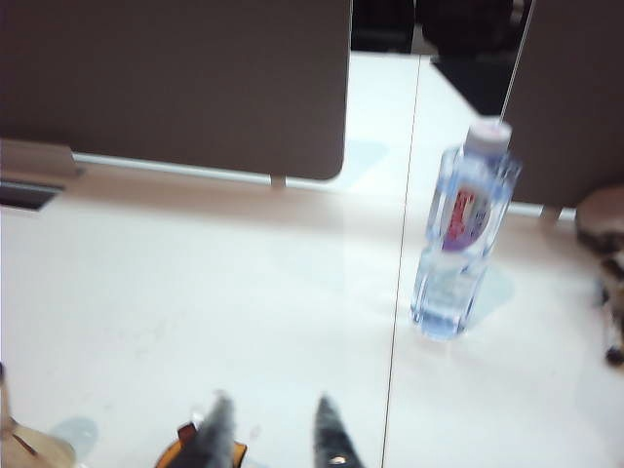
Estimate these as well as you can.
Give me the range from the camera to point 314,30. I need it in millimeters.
Around 519 millimeters.
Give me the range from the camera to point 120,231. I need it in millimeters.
Around 601 millimeters.
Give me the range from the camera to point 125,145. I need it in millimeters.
Around 682 millimeters.
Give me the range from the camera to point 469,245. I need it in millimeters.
Around 380 millimeters.
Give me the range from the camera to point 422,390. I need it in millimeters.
Around 418 millimeters.
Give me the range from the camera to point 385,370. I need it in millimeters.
Around 435 millimeters.
